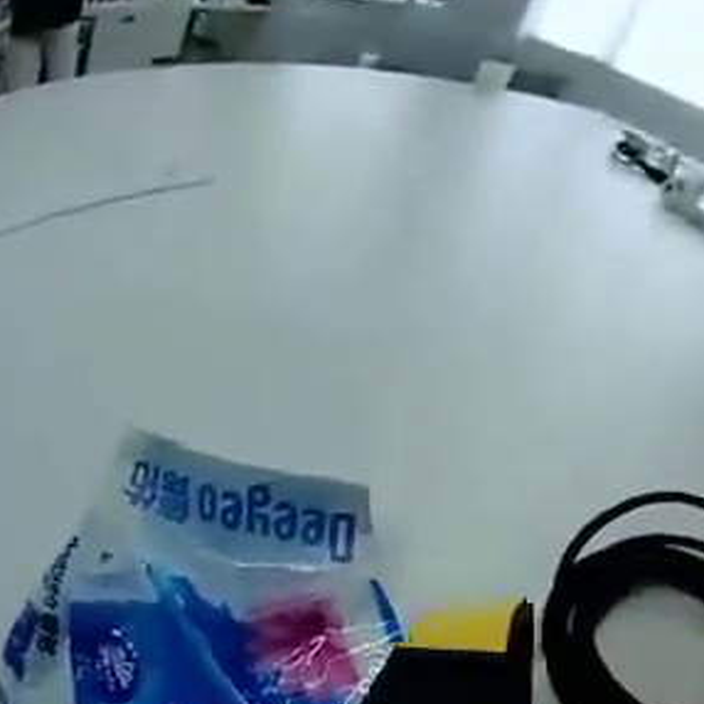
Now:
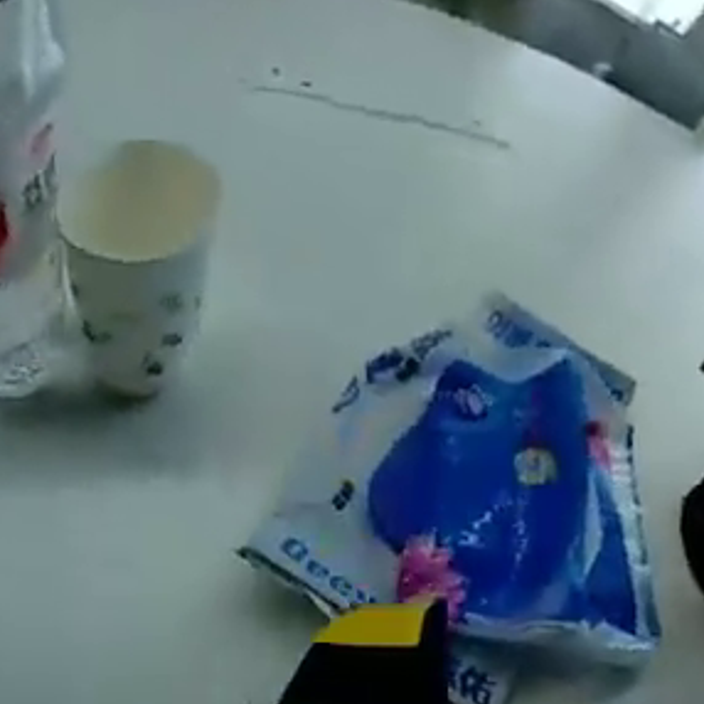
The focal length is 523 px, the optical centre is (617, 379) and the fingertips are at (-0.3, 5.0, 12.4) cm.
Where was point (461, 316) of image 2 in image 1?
[98, 496]
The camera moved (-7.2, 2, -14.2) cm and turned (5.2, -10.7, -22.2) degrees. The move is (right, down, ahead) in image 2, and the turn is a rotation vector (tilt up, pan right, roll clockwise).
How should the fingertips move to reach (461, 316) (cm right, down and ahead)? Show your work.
Same point in image 1: (98, 496)
Lens distortion: too large to triangulate
Estimated depth ≈ 27.9 cm
Right of the camera ≈ -8.6 cm
Down from the camera ≈ -3.5 cm
From the fingertips = (right, down, depth) - fingertips = (-8.6, -3.5, 27.9) - (-0.3, 5.0, 12.4) = (-8.3, -8.5, 15.5) cm
Would closing now pinch that exact spot? no
